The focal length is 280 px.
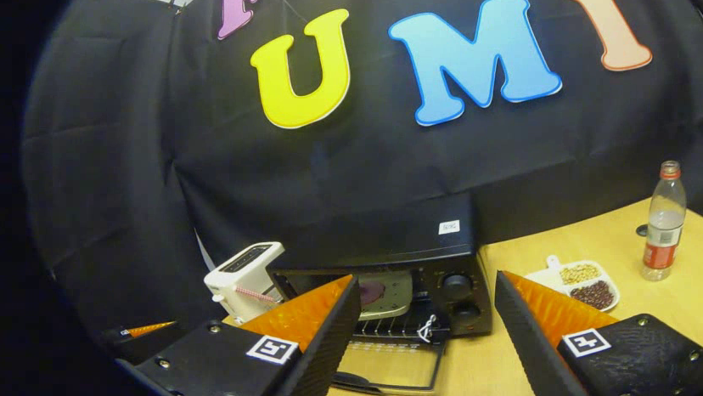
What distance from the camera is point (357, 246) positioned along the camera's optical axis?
0.433 metres

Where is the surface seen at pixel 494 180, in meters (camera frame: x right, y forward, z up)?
(0.317, 0.547, 0.039)

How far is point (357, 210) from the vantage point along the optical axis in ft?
2.329

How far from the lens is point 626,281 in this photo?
0.262 metres

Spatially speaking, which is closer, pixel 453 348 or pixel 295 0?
pixel 453 348

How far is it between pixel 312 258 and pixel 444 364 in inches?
10.96

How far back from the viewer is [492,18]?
1.384ft

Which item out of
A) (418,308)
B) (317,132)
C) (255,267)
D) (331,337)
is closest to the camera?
(331,337)

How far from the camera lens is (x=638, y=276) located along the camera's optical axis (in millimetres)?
248

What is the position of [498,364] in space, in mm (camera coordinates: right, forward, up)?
(177, 273, -276)

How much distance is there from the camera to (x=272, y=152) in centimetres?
75.7

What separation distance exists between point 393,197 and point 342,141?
0.656 feet

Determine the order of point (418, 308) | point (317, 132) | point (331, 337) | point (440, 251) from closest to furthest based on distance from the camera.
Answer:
point (331, 337) → point (440, 251) → point (418, 308) → point (317, 132)

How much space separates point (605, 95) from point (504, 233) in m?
0.462

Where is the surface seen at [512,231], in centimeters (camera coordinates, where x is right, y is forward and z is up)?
(38.0, 57.3, -10.3)

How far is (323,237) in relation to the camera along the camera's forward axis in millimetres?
536

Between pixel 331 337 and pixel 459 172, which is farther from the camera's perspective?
pixel 459 172

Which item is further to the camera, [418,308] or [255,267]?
[255,267]

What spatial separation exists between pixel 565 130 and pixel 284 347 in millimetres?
647

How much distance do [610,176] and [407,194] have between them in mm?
518

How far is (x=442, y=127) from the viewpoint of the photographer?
0.553m

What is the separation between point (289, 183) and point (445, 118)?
0.464 m

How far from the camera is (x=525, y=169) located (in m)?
0.510
